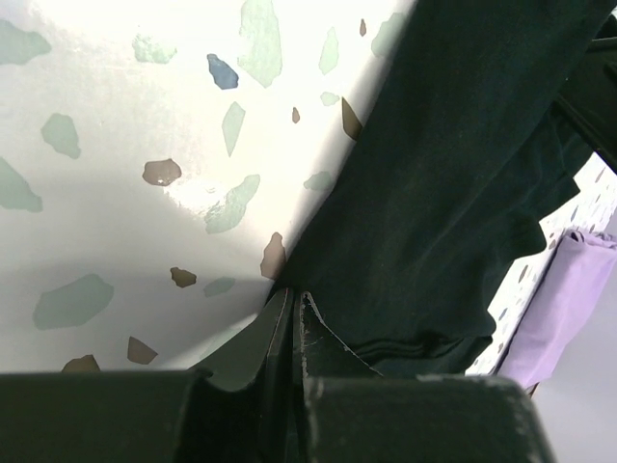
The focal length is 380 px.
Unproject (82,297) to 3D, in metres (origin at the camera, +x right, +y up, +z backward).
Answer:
(-0.064, -0.017, -0.102)

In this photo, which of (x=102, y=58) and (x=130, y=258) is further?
(x=130, y=258)

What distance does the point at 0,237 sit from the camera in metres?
0.085

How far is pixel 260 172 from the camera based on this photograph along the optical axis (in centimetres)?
12.3

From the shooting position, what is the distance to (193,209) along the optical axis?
11.3 cm

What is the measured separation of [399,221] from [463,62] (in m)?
0.070

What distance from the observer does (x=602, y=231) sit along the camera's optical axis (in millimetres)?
536

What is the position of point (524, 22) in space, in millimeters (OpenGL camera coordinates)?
(88, 89, -156)

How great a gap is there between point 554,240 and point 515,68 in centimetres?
29.2

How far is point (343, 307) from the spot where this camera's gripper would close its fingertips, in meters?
0.036

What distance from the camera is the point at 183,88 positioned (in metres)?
0.097

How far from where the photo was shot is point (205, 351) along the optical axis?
13.9cm

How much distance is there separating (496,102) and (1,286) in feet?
0.623

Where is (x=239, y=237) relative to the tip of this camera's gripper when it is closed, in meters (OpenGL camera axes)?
(-0.017, 0.023, 0.020)

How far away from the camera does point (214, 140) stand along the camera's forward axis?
10.8 centimetres

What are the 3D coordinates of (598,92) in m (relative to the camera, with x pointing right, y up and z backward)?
(0.127, 0.064, -0.166)

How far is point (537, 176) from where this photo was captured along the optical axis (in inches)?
9.30

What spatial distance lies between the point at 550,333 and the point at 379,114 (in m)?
0.393

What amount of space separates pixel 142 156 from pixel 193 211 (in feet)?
0.073

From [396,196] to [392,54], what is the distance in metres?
0.056

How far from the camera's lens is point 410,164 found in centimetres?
15.9

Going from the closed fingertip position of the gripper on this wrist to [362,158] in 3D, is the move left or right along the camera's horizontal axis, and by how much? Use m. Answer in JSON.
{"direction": "right", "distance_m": 0.027}

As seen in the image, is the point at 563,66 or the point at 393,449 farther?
the point at 563,66

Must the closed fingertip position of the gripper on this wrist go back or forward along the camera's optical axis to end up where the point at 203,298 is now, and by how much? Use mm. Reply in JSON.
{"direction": "back", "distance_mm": 19}

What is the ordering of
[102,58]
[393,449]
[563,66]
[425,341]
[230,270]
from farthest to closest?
[425,341] > [563,66] > [230,270] > [102,58] > [393,449]

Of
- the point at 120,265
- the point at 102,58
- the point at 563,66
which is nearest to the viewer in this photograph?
the point at 102,58

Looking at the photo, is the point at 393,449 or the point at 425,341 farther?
the point at 425,341
